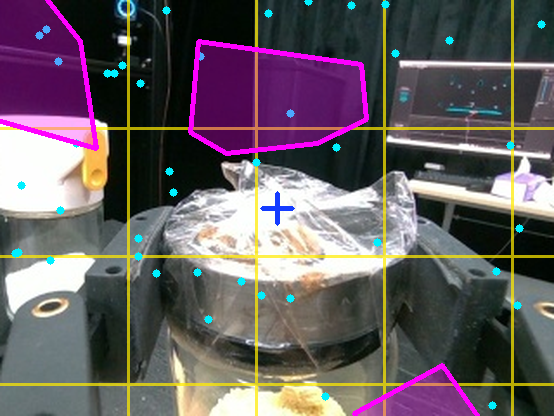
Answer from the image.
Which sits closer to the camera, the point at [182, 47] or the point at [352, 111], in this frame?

point at [182, 47]

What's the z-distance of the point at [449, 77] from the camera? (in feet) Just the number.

5

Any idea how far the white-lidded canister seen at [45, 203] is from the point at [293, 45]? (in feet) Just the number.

7

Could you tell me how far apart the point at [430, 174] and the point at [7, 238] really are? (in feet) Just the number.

5

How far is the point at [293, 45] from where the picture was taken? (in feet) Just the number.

7

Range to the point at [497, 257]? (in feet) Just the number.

6

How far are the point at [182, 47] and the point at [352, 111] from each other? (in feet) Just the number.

3

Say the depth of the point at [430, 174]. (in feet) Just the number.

5

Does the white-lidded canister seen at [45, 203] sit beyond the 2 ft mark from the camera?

No.

